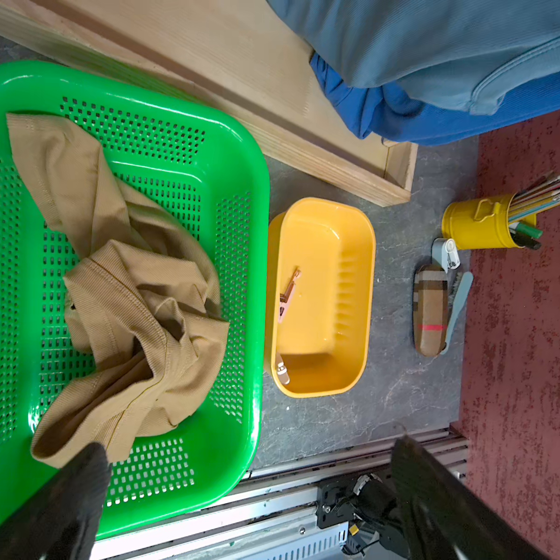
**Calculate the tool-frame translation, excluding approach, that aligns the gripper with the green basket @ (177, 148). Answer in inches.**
3.2 to the left; 2.0 up

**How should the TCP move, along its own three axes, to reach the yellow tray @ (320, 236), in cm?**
11.0 to the right; 8.1 down; 40.6 forward

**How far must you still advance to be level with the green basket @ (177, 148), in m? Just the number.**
0.314

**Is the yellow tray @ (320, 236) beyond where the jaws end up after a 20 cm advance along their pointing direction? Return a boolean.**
True

